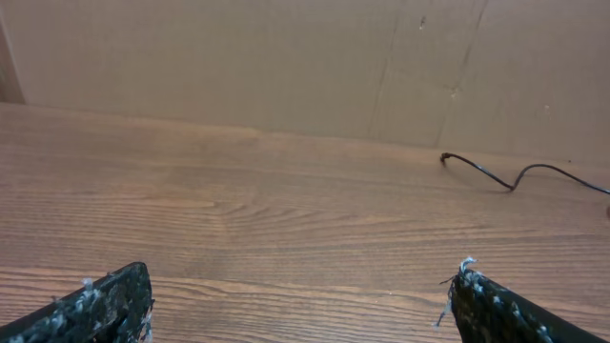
excess range of the surface at (562, 201) relative to the surface at (506, 314) = 43.6 cm
depth at the plain cardboard wall @ (238, 66) = 56.5 cm
distant one of the surface at (231, 30), the surface at (151, 166) = The surface at (231, 30)
range the plain cardboard wall @ (238, 66) to the surface at (416, 213) = 39.8 cm
the surface at (416, 213) z distance from camera = 42.8 cm
